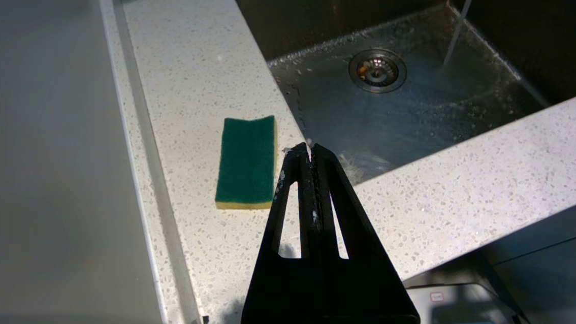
Which is the far one, point 457,299 or point 219,191? Tell me briefly.

When point 457,299 and point 219,191 are compared by camera distance, the farther is point 457,299.

Which is the far one, point 169,113 or point 233,249? Tell me briefly.

When point 169,113 and point 233,249 are compared by camera distance, the farther is point 169,113.

Which is the far one, point 213,303 or point 539,163? Tell me briefly.

When point 213,303 and point 539,163 are compared by camera distance, the farther is point 539,163.

Distance of point 77,141 from the lens? Tell me briefly.

Point 77,141 lies at roughly 224 mm from the camera.

So how far is point 457,299 from point 169,113? Tell me briefly.

As the crow flies, point 457,299 to point 169,113 is 993 mm.

How far off is point 219,191 from point 233,249? Tell me briefly.

Taking depth into account, point 233,249 and point 219,191 are 55 mm apart.

Measure the straight-line distance from point 213,303 to point 77,141. Tell me briefly.

The direct distance between point 213,303 and point 77,141 works out to 168 mm.

